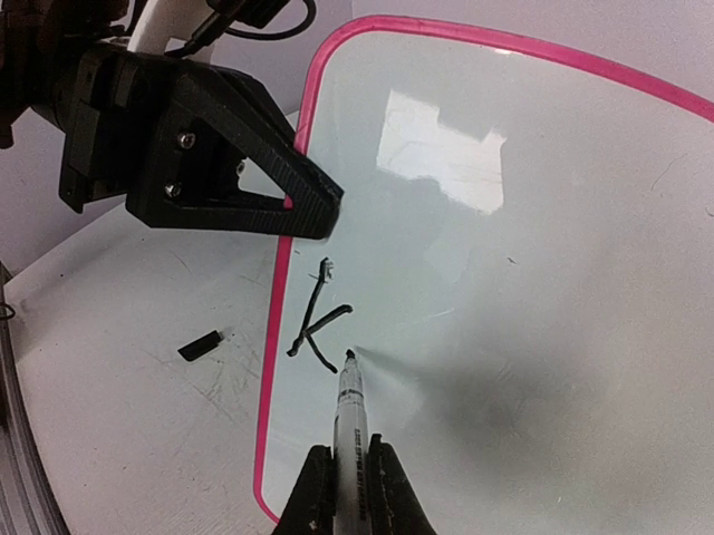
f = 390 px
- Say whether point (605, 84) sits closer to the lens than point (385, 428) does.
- Yes
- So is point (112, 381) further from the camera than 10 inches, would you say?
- Yes
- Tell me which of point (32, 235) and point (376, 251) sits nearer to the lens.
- Point (376, 251)
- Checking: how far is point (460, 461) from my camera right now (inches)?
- ~5.5 inches
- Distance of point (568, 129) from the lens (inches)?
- ~3.7 inches
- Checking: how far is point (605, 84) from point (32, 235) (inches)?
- ~26.0 inches
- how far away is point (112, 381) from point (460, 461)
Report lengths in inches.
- ~12.9 inches
